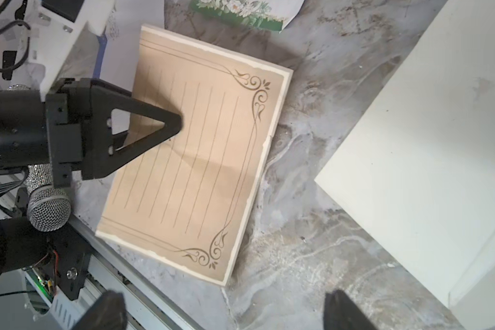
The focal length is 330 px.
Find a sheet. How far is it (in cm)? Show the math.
Pixel: (182, 196)
Opposite edges: (154, 257), (218, 47)
Span in pixels = √((218 - 154)² + (257 - 47)²) = 220 px
Physical span ≈ 18.1 cm
Distance from the camera = focal length · physical span / span in pixels = 330 · 18.1 / 220 = 27.2 cm
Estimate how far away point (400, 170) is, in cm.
22.2
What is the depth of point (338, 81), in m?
0.25
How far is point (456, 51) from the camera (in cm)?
21.0
